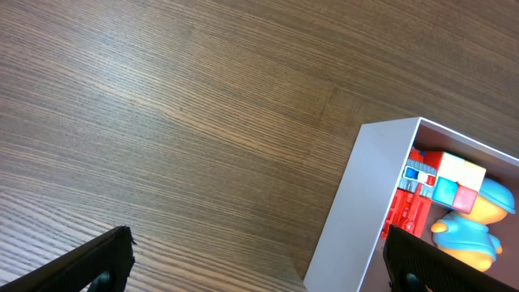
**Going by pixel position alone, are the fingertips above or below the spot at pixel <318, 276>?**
Above.

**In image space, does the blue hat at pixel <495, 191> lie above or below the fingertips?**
Above.

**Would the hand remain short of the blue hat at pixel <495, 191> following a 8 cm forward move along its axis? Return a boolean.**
True

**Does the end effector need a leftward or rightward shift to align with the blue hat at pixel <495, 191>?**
Right.

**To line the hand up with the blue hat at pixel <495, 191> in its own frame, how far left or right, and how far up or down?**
24.2 cm to the right / 8.7 cm down.

